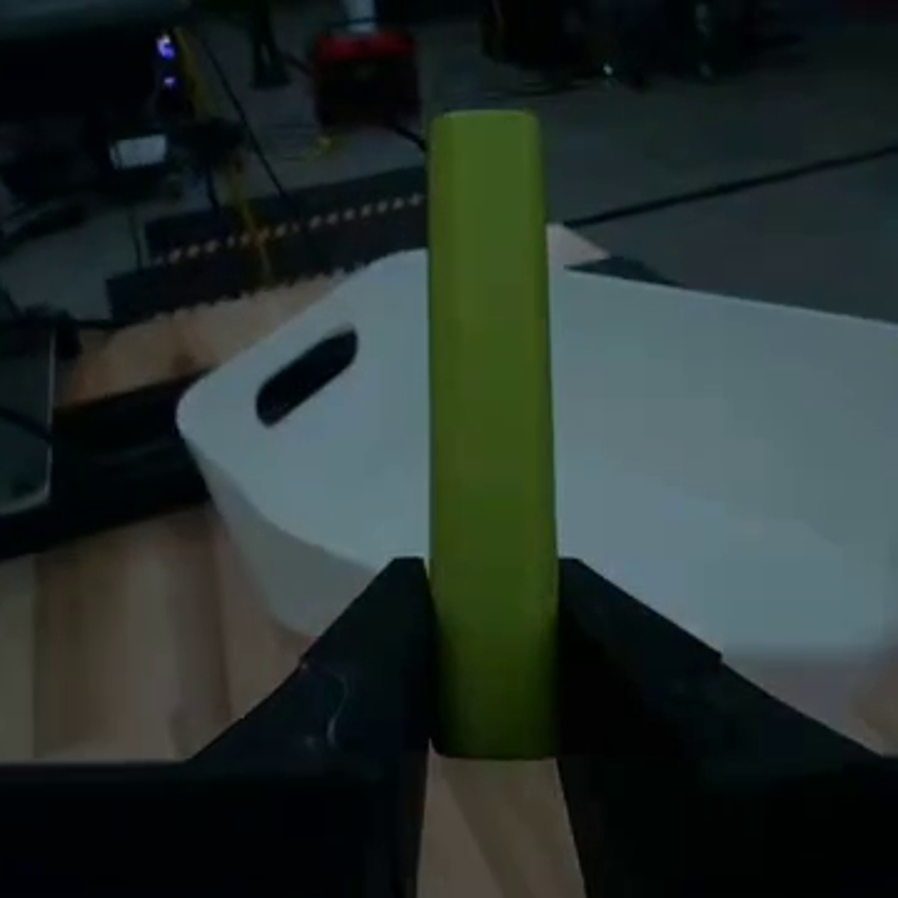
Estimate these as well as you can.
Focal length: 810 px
real length of the yellow-green bar block (metres) = 0.08
camera proximity the white bin vs the yellow-green bar block = yellow-green bar block
